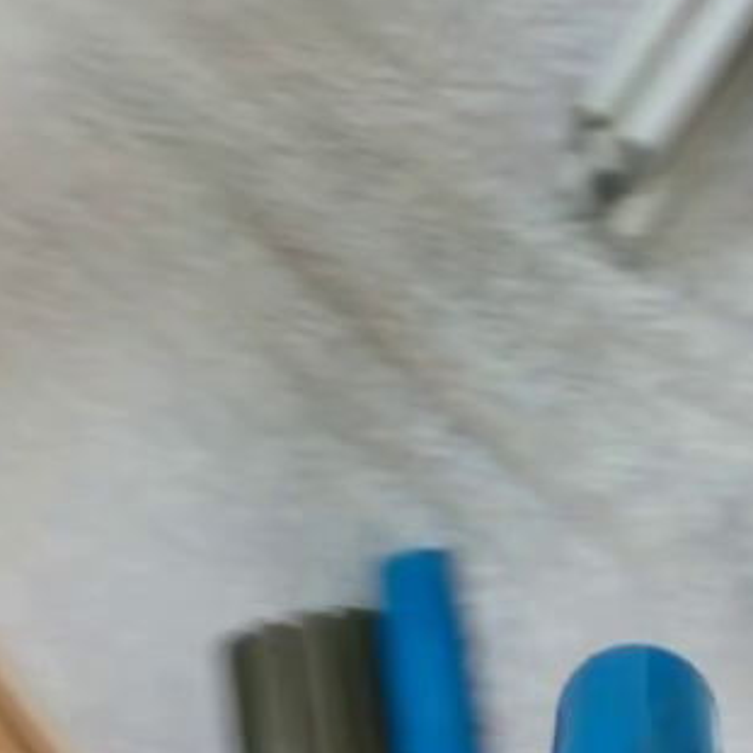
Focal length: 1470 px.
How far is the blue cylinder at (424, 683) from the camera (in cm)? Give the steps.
Physical size ~ 2.0 cm
Edges: (385, 689), (469, 677)
Size in the image = sqrt((469 - 385)**2 + (689 - 677)**2) = 85 px
Distance from the camera = focal length * physical size / size in the image = 1470 * 2.0 / 85 = 34.6 cm
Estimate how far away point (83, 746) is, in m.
0.424
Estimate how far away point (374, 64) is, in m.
0.408
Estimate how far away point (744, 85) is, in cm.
33.9
